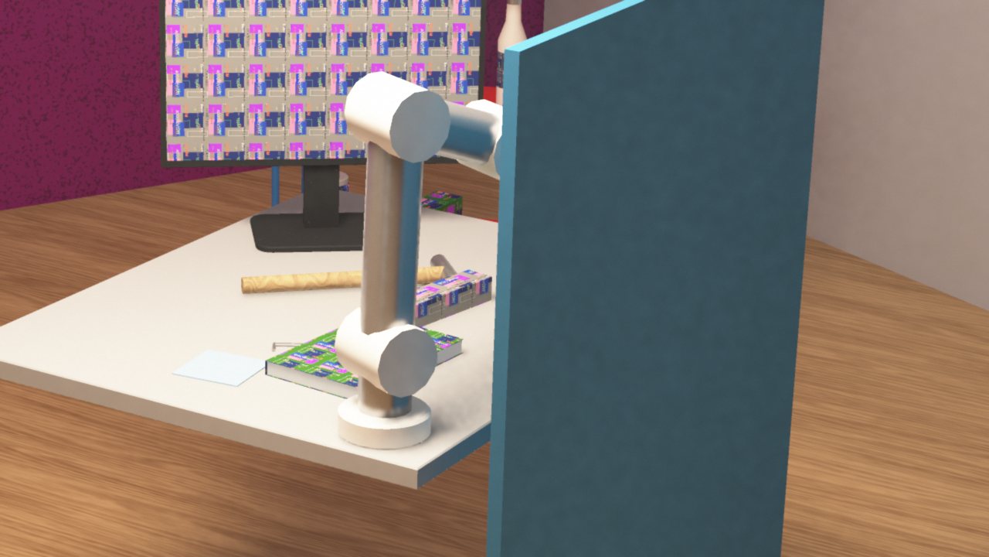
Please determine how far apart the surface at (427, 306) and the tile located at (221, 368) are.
0.34 m
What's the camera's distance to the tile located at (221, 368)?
3.42 m
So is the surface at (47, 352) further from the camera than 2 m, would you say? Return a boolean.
true
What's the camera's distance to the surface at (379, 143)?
3.07 m
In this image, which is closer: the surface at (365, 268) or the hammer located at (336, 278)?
the surface at (365, 268)
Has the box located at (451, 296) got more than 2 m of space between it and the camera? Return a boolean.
true
